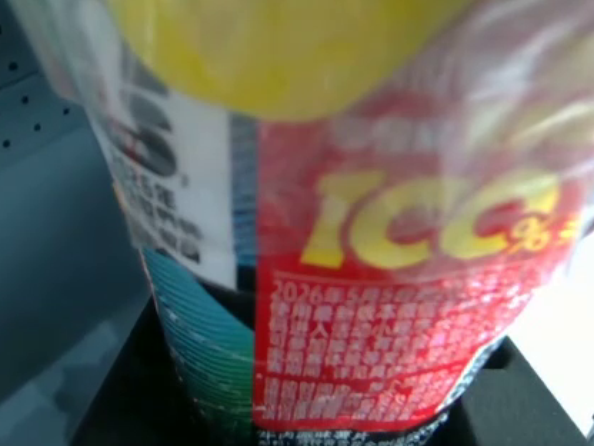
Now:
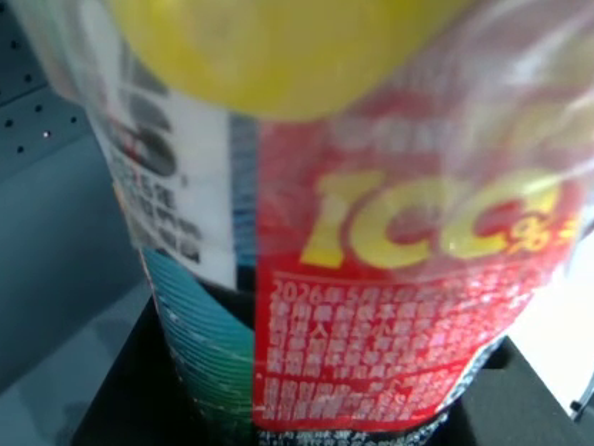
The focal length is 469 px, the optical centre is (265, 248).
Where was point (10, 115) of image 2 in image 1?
[25, 91]
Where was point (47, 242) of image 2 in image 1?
[62, 229]
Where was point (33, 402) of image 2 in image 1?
[46, 402]
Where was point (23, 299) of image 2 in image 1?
[37, 290]
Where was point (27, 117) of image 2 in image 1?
[43, 94]
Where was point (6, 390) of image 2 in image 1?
[18, 388]
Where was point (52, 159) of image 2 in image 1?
[67, 139]
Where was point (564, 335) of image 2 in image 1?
[590, 343]
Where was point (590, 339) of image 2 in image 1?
out of view
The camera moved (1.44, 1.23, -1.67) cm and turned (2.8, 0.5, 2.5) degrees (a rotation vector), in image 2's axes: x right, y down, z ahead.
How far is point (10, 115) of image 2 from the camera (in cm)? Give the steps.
In image 1: (25, 91)
Lens distortion: small
Corrected for the turn = (25, 91) rotated by (-2.8, -0.5, -2.5) degrees = (17, 126)
Parallax in y = 126 − 115 = 11 px
Pixels from centre = 126 − 248 = -122 px
Depth = (focal length × move down − pixels from centre × move ahead) ÷ parallax = (469 × 1.23 − (-122) × (-1.67)) ÷ 11 = (576.87 − 203.74) ÷ 11 = 373.13 ÷ 11 = 33.9 cm
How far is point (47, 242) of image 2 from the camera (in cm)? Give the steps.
In image 1: (62, 229)
Lens distortion: small
Corrected for the turn = (62, 229) rotated by (-2.8, -0.5, -2.5) degrees = (57, 261)
Parallax in y = 261 − 242 = 19 px
Pixels from centre = 261 − 248 = 13 px
Depth = (focal length × move down − pixels from centre × move ahead) ÷ parallax = (469 × 1.23 − 13 × (-1.67)) ÷ 19 = (576.87 − (-21.71)) ÷ 19 = 598.58 ÷ 19 = 31.5 cm
